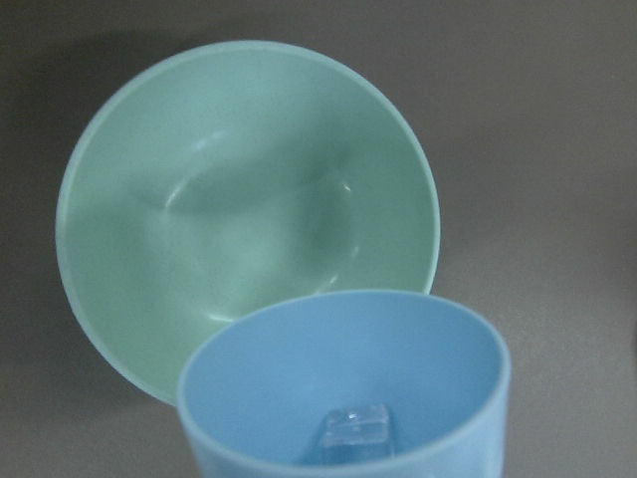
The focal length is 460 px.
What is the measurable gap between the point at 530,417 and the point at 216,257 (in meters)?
0.196

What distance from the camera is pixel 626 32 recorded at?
0.959 ft

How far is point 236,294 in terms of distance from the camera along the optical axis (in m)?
0.220

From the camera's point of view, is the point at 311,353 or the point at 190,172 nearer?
the point at 311,353

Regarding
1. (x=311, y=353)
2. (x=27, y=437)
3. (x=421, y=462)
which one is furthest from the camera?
(x=27, y=437)

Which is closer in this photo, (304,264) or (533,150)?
(304,264)

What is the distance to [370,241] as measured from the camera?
0.755 ft

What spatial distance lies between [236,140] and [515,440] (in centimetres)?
22.1

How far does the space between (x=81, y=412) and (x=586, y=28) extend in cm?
35.0

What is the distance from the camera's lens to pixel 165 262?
21.0cm

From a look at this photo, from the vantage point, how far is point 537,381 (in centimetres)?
26.3

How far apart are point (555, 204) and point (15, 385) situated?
292 millimetres

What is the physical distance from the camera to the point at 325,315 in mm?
163

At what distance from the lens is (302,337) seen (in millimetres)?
162

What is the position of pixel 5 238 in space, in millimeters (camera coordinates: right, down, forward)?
(-135, -1, 198)

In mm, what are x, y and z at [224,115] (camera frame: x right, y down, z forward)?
(-43, -57, 208)

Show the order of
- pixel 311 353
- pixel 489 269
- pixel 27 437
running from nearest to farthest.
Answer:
1. pixel 311 353
2. pixel 27 437
3. pixel 489 269

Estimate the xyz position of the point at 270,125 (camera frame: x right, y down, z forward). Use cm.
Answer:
(-2.3, -5.4, 21.6)

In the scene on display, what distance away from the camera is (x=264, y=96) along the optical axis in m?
0.206

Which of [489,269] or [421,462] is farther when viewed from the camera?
[489,269]

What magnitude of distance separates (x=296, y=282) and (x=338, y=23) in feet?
0.448

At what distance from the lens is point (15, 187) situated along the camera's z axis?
0.200 meters

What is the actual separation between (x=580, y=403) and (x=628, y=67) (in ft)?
0.692
